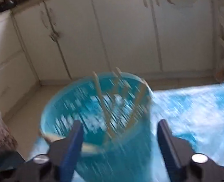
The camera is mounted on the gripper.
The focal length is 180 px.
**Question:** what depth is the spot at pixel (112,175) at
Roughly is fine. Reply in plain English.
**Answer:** It's about 197 mm away.

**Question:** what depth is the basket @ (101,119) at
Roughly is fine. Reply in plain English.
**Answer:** It's about 263 mm away.

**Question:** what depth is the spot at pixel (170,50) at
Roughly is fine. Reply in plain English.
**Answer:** It's about 1115 mm away.

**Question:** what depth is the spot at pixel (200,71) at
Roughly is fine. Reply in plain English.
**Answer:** It's about 1136 mm away.

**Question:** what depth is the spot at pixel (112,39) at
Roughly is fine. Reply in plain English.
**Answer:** It's about 1180 mm away.

